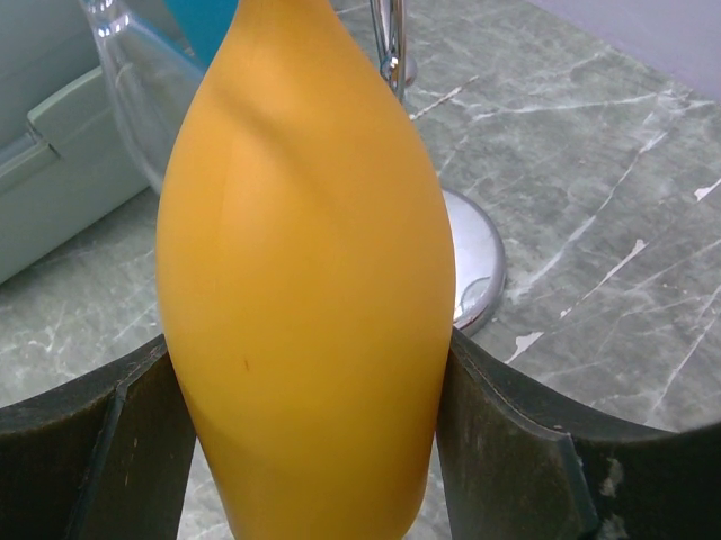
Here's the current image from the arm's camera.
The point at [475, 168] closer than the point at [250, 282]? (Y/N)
N.
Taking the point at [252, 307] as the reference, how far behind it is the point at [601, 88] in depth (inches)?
14.9
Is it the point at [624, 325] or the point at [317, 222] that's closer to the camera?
point at [317, 222]
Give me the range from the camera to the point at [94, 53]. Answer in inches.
13.6
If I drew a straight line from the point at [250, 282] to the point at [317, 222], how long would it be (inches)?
0.6
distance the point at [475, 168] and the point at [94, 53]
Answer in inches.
12.5
